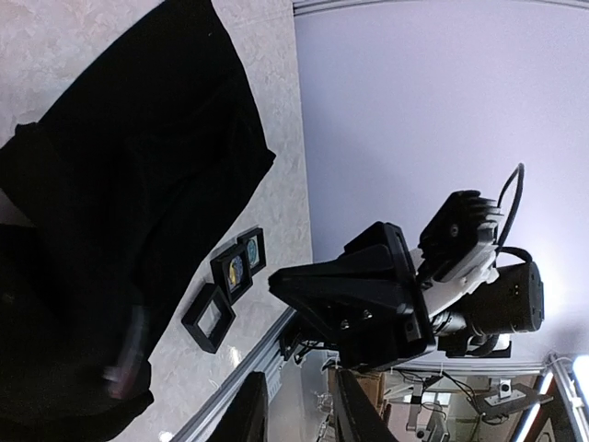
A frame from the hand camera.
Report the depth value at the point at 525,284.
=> Roughly 7.8 inches
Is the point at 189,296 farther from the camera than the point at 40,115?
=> Yes
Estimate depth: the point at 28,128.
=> Roughly 7.2 inches
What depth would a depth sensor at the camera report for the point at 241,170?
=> Roughly 18.2 inches
